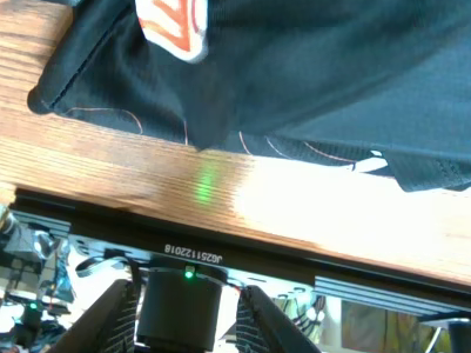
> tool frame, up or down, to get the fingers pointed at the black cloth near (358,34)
up
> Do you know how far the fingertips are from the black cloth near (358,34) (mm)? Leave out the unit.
90
